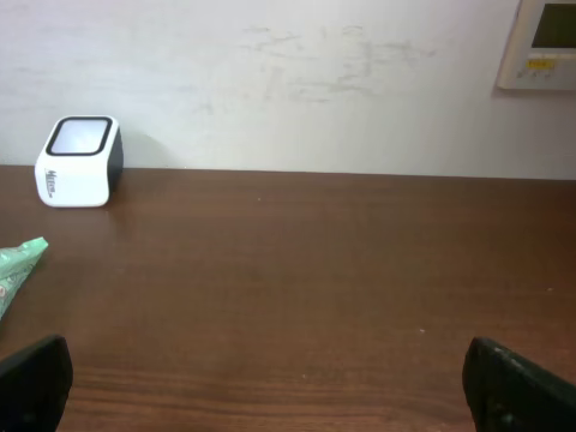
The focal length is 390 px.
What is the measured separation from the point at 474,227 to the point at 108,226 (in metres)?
0.458

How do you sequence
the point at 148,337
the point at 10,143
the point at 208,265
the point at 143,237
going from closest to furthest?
the point at 148,337 → the point at 208,265 → the point at 143,237 → the point at 10,143

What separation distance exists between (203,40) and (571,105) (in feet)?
1.805

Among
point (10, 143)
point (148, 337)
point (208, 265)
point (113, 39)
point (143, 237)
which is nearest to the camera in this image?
point (148, 337)

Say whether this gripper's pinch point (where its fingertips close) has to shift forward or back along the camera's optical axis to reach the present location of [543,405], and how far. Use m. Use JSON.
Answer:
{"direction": "back", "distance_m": 0.023}

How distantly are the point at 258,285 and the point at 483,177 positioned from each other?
0.462 metres

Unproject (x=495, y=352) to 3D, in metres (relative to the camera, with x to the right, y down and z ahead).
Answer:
(0.044, 0.029, 0.086)

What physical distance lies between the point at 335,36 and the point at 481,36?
20.1 cm

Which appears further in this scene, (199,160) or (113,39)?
(199,160)

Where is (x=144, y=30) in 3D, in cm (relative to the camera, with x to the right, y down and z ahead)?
(-19.8, -25.5, 52.1)

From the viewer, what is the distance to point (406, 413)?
0.898ft

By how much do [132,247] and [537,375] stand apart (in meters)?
0.413

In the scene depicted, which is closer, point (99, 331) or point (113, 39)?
point (99, 331)

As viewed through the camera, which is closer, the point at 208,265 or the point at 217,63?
the point at 208,265

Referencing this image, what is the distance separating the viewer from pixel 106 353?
0.972 feet

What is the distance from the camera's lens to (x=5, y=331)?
306mm

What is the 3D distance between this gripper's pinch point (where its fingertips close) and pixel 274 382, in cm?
21.2

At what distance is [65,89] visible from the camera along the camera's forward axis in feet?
1.813

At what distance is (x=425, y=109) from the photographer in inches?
23.46

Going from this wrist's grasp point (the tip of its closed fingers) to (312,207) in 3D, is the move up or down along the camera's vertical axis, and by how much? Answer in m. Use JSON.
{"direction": "up", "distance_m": 0.047}

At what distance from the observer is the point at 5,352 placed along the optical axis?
290mm

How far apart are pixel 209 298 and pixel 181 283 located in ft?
0.119

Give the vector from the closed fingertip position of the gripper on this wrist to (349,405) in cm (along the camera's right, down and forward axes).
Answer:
(4.9, 9.8, 18.1)

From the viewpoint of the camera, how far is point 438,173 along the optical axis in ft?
2.135

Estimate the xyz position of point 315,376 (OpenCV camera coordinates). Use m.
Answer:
(0.020, 0.120, 0.294)

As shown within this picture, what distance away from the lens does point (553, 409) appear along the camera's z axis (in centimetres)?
6.9

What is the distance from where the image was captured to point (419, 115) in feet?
1.968
